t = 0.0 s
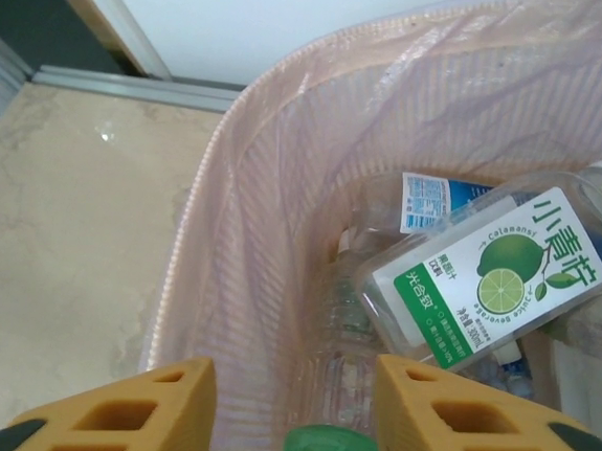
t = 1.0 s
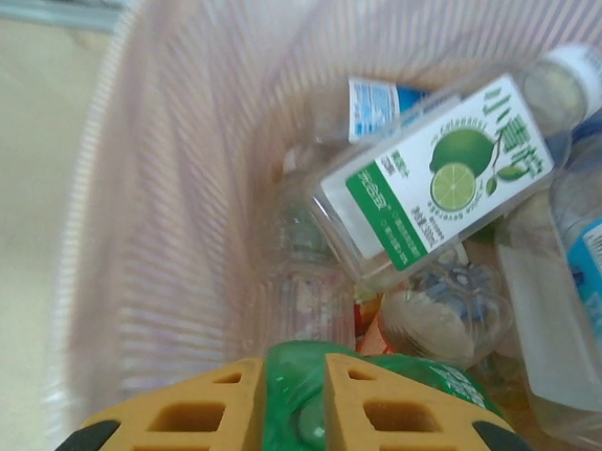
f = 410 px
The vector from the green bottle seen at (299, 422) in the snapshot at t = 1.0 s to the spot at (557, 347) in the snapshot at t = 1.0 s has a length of 12.3 cm.
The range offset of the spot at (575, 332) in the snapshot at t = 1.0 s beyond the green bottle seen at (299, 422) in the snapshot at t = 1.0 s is 4.8 cm.
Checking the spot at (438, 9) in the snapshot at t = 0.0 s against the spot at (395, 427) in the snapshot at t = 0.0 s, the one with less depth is the spot at (395, 427) in the snapshot at t = 0.0 s.
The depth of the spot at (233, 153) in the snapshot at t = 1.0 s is 22.7 cm.
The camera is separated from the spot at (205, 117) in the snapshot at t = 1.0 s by 19.5 cm.
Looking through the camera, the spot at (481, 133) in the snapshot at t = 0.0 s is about 23.3 cm away.
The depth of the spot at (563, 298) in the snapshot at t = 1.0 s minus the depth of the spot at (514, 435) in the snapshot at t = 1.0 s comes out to 11.8 cm.
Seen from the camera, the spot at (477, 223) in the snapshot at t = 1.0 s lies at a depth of 20.2 cm.
